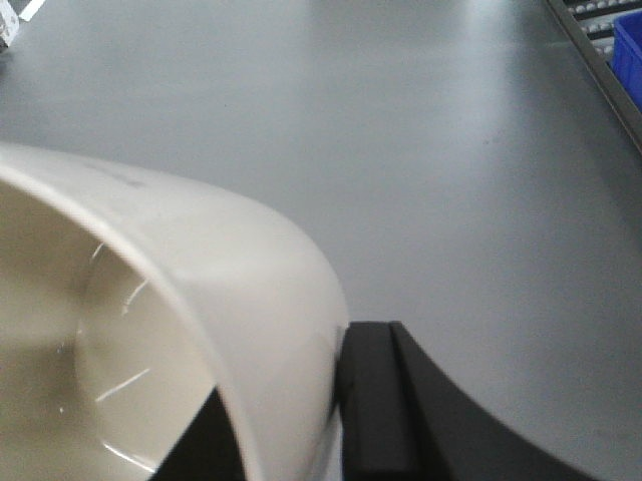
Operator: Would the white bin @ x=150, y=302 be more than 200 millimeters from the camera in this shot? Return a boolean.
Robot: false
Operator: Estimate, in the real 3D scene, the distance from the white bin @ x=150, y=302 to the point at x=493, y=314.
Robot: 1165 millimeters
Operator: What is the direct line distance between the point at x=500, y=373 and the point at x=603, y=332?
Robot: 262 millimeters
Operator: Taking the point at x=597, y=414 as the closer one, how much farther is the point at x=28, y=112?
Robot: 1060 millimeters
